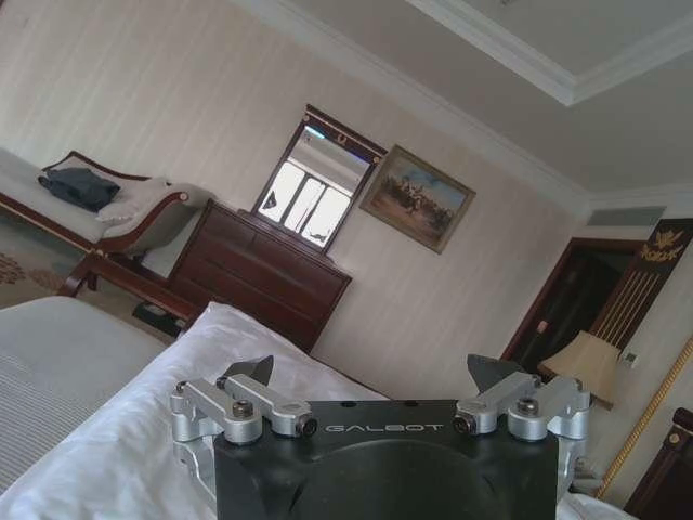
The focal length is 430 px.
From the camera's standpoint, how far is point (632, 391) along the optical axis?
7.764 ft

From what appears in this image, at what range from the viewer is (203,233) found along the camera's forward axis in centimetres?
299.0

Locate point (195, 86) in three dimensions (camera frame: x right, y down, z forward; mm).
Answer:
(-1208, -1416, 3343)

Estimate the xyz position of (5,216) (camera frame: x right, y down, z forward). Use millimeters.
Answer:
(-2486, -361, 3067)

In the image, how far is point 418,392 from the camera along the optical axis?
3.727 m

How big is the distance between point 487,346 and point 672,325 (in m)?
1.560

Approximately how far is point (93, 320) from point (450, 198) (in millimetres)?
2889

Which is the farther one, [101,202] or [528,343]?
[528,343]

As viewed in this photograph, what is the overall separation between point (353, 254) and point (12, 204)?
7.700 ft

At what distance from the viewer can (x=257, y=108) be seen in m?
3.403

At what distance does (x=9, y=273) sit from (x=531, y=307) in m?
3.739

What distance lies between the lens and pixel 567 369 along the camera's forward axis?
2.410 m

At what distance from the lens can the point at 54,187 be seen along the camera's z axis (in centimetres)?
276.4

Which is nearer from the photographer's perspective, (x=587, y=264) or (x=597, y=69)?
(x=597, y=69)

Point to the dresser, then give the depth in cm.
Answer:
(261,276), 305.9 cm

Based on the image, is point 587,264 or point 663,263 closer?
point 663,263

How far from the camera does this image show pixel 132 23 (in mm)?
3254

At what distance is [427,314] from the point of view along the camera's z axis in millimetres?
3688
